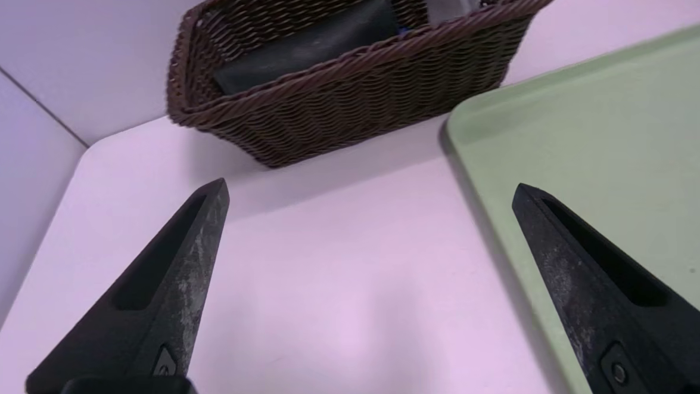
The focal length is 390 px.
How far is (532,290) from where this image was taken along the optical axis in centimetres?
22.9

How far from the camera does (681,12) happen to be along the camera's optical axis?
13.66 inches

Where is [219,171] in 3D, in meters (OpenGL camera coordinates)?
(-0.134, 0.026, -0.390)

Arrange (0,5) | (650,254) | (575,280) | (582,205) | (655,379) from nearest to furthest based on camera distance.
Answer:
(655,379) < (575,280) < (650,254) < (582,205) < (0,5)

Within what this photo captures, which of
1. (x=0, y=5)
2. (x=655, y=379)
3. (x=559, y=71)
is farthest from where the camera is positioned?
(x=0, y=5)

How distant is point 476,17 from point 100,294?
0.369m

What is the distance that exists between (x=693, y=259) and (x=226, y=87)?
35.1 centimetres

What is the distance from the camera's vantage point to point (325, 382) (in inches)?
9.10

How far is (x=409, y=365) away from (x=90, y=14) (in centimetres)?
45.3

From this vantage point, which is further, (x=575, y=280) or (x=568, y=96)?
(x=568, y=96)

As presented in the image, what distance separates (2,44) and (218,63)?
9.45 inches

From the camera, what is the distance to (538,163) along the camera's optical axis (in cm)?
28.6

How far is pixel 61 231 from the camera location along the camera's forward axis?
1.319 feet

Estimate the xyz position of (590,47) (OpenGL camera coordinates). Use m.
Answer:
(0.217, 0.135, -0.352)

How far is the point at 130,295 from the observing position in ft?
0.250

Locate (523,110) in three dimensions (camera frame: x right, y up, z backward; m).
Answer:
(0.143, 0.071, -0.321)

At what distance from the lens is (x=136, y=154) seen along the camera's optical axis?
455mm

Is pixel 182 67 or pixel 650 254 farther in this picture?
pixel 182 67

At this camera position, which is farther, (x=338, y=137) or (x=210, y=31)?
(x=210, y=31)

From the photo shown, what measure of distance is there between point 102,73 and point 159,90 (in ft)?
0.205

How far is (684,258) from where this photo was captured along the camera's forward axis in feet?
0.717

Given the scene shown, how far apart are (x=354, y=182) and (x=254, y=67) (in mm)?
138

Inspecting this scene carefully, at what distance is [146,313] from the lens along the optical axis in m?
0.071
